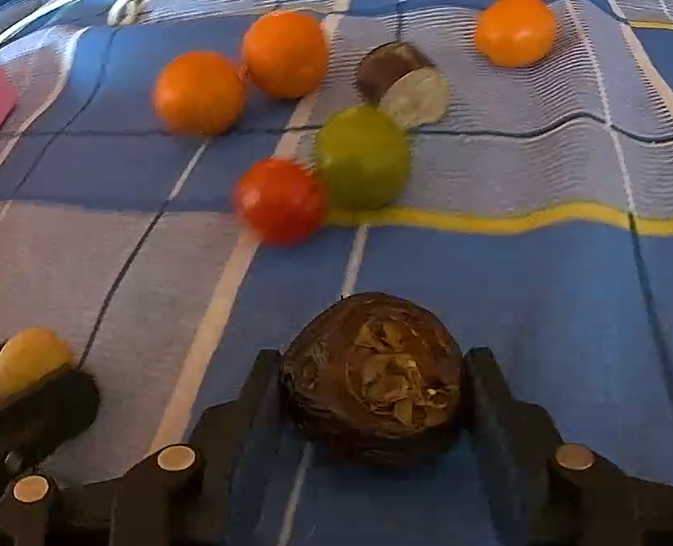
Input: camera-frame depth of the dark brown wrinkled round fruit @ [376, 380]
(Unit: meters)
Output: 0.104 m
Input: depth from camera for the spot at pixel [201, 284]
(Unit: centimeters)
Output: 15.8 cm
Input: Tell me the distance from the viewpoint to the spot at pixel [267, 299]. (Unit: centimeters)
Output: 15.1 cm
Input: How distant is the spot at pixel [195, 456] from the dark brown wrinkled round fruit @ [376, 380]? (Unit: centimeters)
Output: 4.1 cm
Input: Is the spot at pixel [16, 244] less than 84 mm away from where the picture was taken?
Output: no
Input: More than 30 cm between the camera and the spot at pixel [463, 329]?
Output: no
